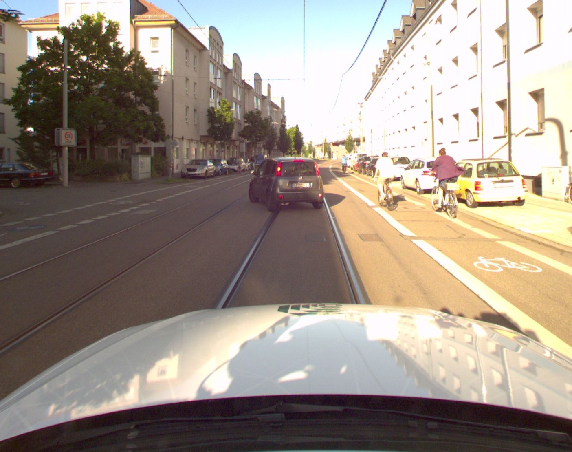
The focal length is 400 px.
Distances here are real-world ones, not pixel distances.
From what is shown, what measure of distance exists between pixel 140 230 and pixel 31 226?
2886 mm

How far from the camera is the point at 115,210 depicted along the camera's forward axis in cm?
1213

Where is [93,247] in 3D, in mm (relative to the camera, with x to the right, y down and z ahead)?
(-3284, 318, 7151)

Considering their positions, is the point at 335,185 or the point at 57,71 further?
the point at 57,71

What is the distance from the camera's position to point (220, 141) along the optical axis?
132ft

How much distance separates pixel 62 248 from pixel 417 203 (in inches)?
395

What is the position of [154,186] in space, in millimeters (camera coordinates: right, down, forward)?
(-7045, -2173, 21666)

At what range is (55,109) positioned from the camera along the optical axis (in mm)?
25895

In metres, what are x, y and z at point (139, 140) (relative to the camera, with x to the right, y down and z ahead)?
(-10.44, -6.06, 28.21)

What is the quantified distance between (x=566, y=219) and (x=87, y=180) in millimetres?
25235

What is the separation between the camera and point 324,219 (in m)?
9.57

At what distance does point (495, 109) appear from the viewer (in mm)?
15918

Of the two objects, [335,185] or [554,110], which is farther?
[335,185]

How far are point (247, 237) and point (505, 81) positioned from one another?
13.4 metres

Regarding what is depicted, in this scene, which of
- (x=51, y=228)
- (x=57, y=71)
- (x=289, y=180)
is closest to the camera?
(x=51, y=228)

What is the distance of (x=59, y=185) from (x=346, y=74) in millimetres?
17441

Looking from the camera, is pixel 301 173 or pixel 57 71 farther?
pixel 57 71

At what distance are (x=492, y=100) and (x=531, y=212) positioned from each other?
8552 millimetres

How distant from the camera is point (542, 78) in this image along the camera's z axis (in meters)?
12.5

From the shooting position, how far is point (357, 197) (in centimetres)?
1472

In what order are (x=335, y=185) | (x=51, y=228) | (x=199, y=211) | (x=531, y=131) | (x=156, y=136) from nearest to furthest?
(x=51, y=228), (x=199, y=211), (x=531, y=131), (x=335, y=185), (x=156, y=136)

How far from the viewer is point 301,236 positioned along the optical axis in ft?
25.4

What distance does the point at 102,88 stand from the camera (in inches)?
1210
